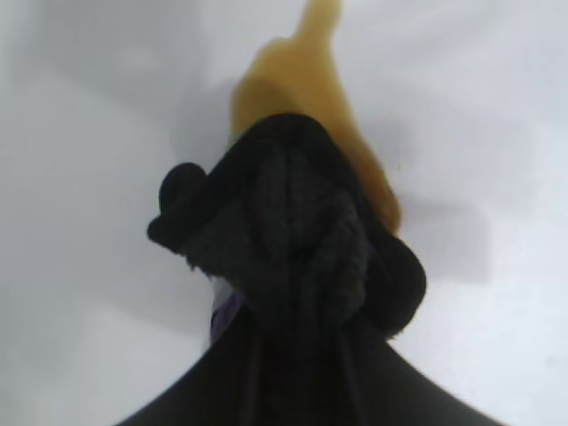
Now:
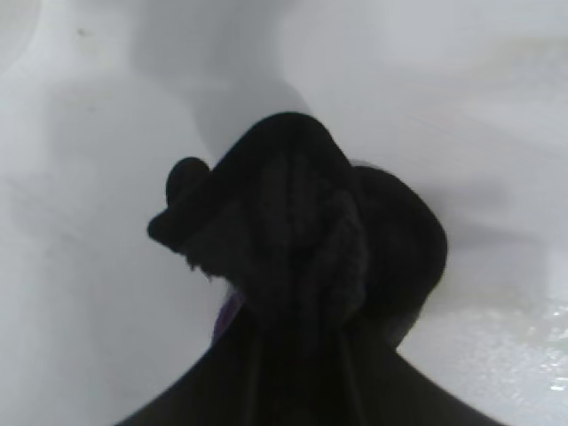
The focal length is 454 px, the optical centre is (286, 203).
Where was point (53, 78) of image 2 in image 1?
out of view
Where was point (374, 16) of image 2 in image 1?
out of view
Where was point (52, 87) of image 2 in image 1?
out of view
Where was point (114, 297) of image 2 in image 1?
out of view
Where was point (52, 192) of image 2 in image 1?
out of view
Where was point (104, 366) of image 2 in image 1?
out of view
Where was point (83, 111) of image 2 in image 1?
out of view
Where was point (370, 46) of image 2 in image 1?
out of view
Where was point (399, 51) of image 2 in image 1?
out of view
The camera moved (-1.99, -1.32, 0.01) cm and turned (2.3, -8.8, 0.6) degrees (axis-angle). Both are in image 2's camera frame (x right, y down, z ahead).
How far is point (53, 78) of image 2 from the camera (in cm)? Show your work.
Match in image 1: out of view, so can't triangulate
Estimated depth ≈ 17.1 cm
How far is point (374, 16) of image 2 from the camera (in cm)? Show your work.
Match in image 1: out of view, so can't triangulate
Estimated depth ≈ 14.2 cm
